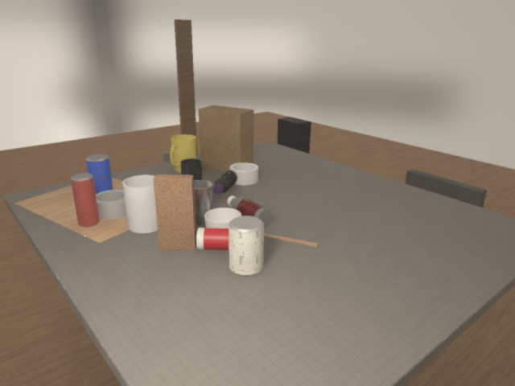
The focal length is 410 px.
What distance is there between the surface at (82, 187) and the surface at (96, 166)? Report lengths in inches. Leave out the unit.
7.9

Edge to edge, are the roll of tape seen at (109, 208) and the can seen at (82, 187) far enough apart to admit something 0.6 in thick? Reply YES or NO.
NO

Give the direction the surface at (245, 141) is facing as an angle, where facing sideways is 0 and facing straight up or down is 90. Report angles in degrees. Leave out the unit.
0

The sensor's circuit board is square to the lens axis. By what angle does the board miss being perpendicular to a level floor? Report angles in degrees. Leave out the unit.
22

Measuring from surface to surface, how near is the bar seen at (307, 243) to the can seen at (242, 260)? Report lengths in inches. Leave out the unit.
4.4

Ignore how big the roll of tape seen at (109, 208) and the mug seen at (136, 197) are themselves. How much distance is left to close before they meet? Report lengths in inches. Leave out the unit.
1.7

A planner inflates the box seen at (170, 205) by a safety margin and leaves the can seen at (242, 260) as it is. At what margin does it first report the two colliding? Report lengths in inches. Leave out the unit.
4.1

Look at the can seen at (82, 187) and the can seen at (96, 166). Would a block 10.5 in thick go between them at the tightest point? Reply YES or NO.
NO

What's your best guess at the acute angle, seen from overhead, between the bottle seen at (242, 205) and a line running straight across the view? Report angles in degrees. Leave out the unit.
51

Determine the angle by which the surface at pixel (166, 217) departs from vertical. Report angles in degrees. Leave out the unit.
0

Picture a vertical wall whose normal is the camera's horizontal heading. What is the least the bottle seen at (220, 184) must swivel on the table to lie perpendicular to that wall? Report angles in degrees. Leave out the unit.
17

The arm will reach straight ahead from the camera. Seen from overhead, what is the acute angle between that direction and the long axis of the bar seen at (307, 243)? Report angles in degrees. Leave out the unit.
69

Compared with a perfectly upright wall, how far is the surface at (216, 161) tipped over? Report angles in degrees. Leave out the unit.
0

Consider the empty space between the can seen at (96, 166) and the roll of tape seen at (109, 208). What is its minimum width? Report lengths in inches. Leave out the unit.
2.7

